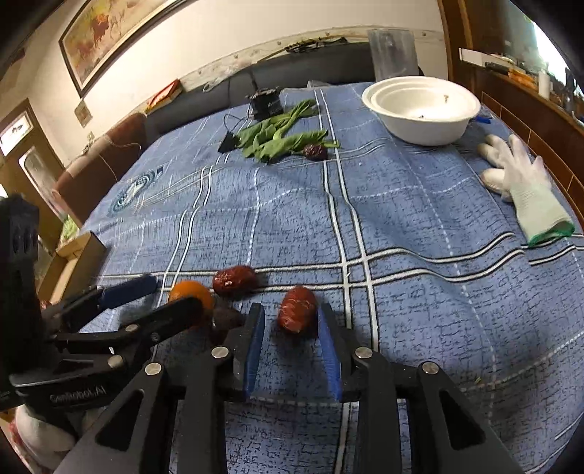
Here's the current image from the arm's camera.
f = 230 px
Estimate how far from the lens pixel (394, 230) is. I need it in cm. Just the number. 14.3
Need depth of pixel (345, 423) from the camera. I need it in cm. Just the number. 8.5
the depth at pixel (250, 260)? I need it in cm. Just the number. 16.7
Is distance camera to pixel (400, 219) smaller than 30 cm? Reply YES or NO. YES
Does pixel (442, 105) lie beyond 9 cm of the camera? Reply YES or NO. YES
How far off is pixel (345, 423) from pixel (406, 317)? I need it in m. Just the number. 0.066
